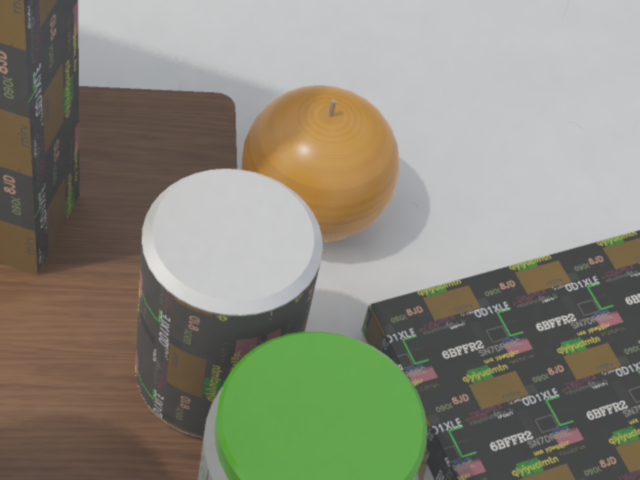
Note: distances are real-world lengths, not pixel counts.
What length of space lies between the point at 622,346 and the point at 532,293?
0.05 meters

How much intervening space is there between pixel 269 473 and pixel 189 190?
12.7 cm

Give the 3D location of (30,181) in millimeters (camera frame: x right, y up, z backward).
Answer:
(-128, 26, -618)

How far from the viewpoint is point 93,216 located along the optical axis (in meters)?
0.70

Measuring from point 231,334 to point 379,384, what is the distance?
0.06m

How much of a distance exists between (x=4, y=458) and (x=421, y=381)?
190 mm

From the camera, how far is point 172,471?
2.046ft

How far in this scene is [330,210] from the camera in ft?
2.18

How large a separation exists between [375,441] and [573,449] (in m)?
0.14

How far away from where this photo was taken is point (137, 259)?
689mm

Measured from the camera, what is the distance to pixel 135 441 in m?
0.63

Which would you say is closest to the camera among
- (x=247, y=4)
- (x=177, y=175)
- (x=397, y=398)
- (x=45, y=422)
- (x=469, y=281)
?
(x=397, y=398)

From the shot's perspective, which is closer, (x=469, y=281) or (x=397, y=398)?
(x=397, y=398)

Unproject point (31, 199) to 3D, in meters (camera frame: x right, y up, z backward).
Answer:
(-0.130, 0.018, -0.629)

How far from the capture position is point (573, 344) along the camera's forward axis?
666mm

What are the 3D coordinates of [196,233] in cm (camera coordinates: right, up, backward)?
(-5.0, 0.3, -56.6)

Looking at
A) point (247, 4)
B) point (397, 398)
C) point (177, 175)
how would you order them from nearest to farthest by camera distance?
1. point (397, 398)
2. point (177, 175)
3. point (247, 4)

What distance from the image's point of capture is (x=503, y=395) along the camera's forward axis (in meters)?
0.64

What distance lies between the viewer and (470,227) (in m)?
0.73

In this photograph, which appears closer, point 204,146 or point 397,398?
point 397,398

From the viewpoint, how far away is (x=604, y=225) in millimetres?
742

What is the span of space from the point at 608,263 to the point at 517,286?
51 mm
